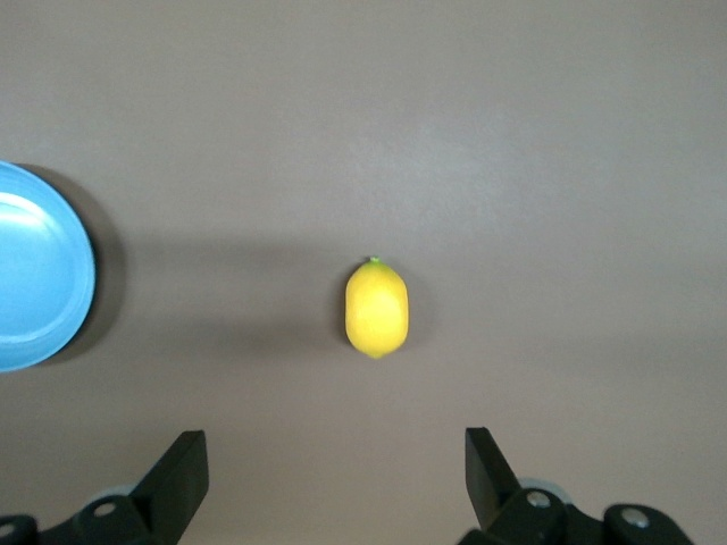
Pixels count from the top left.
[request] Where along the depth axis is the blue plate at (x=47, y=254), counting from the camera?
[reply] Approximately 0.411 m
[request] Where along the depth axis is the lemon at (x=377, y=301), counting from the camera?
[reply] Approximately 0.381 m
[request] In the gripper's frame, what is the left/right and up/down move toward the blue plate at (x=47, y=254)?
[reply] Left by 0.288 m / up by 0.049 m
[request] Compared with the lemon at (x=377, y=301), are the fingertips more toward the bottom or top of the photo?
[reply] Bottom
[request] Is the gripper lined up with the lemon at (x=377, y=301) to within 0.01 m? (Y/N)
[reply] N
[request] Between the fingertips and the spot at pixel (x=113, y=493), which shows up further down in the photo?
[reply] The spot at pixel (x=113, y=493)
